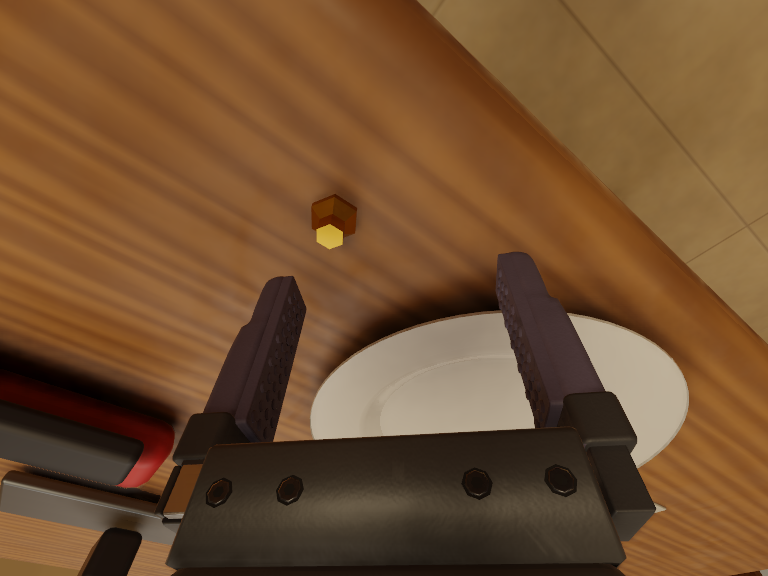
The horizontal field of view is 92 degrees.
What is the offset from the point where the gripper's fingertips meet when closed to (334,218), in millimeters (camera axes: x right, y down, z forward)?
(-24, -26, 21)

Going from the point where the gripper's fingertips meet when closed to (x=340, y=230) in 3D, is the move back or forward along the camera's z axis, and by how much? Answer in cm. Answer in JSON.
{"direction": "forward", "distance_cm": 1.8}

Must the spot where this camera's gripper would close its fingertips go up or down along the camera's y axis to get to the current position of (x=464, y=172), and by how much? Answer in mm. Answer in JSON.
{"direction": "up", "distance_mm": 44}

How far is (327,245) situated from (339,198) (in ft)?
0.067

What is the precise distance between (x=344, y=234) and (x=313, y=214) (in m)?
0.015

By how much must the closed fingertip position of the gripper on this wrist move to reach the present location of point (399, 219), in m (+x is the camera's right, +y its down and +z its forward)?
(0.003, -0.028, 0.032)

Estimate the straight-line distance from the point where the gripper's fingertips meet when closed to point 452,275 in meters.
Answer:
0.060

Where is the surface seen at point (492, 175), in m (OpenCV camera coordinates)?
(0.043, -0.045, 0.149)

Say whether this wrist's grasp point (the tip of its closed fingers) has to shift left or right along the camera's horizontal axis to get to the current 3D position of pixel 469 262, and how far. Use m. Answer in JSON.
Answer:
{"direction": "right", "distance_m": 0.037}

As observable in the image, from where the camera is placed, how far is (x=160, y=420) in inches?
10.82

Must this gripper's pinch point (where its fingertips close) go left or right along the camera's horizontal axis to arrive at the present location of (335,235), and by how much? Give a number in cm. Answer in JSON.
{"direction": "left", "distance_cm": 2.4}

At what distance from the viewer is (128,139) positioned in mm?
142

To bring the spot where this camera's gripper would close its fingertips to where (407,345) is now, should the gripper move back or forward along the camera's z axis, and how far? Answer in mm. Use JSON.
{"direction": "forward", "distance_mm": 67}

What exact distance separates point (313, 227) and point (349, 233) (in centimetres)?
1.6

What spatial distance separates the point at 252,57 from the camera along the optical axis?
124mm

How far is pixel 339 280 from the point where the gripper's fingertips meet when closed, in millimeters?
62

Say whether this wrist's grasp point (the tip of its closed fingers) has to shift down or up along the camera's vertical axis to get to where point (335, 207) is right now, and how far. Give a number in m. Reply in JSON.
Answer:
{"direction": "up", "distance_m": 0.031}

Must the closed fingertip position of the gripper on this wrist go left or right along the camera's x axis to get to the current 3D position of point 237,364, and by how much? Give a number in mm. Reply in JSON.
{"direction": "left", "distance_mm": 43}

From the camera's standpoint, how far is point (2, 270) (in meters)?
0.187

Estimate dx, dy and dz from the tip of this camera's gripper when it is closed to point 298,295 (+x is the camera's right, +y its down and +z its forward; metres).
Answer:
(-0.034, 0.004, 0.001)
